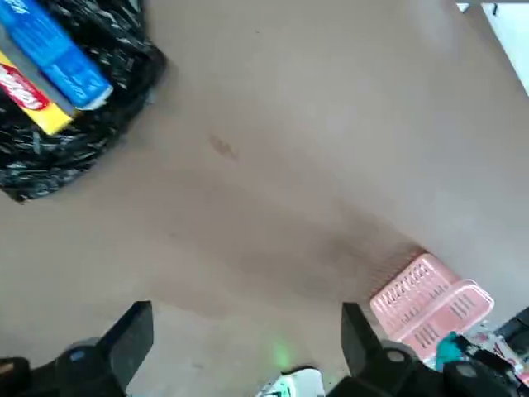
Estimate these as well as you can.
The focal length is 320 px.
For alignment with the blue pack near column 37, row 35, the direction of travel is left.
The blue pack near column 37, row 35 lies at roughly 14.8 in from the camera.
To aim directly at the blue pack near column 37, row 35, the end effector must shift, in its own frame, up.
